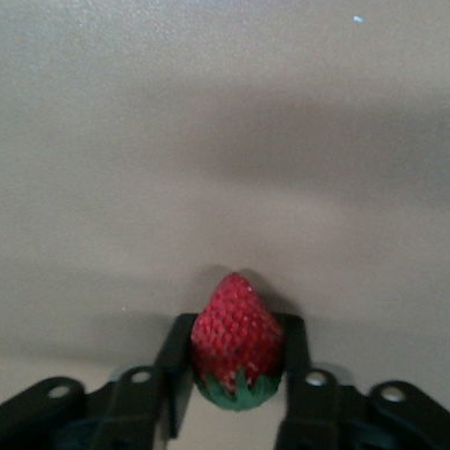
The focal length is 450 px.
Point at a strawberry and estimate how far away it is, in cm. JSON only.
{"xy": [237, 338], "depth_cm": 13.0}
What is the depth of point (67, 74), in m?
0.135
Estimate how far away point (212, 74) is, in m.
0.134
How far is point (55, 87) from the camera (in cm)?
13.6
